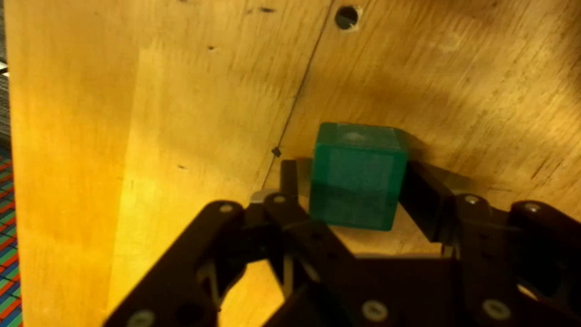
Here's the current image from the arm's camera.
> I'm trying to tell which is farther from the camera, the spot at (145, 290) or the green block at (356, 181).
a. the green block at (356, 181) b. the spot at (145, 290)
a
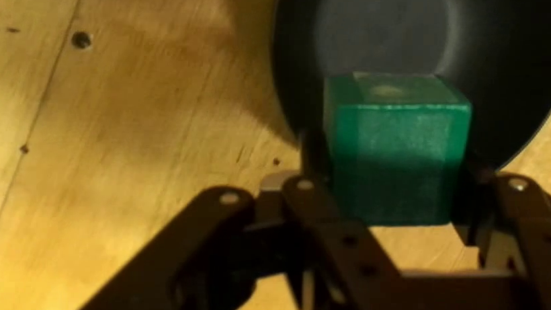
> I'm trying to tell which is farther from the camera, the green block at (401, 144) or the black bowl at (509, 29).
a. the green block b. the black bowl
b
